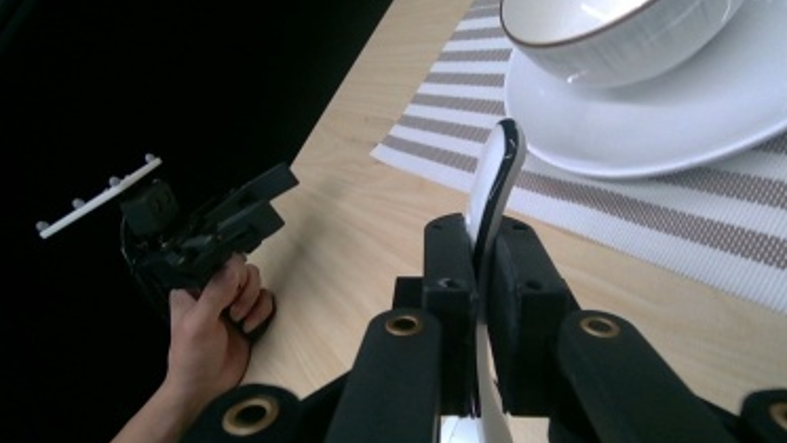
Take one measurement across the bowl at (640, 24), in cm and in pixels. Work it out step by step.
Actual size ≈ 9.5 cm
Edges: (503, 26), (724, 26)
Apparent size = 724 - 503 = 221 px
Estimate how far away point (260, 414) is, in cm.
5.9
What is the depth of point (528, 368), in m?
0.077
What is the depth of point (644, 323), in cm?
18.6
